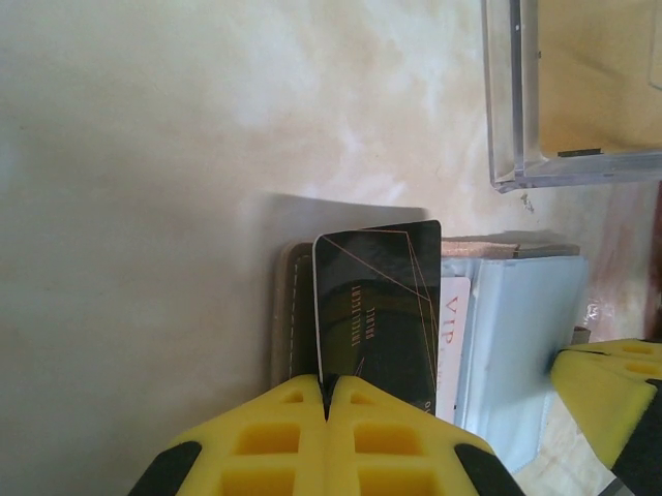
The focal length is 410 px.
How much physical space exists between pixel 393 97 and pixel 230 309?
2.72 inches

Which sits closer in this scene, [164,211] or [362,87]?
[164,211]

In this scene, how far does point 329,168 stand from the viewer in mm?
98

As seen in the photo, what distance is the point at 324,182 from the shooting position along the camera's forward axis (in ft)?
0.32

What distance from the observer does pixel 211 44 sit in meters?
0.08

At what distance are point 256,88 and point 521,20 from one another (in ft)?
0.35

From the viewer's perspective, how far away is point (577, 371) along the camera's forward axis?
15.8 centimetres

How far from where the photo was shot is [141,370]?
3.07 inches

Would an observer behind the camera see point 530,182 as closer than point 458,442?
No

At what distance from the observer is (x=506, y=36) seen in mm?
134

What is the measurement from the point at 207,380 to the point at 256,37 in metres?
0.07

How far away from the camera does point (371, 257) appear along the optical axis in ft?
0.32

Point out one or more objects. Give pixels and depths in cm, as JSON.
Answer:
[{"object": "dark card", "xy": [378, 300], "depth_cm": 10.0}]

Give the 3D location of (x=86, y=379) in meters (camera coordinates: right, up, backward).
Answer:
(-0.043, -0.023, -0.072)

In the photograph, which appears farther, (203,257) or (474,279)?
(474,279)

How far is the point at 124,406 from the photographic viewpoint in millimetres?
77

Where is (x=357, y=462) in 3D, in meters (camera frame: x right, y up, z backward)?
(0.005, -0.030, -0.058)
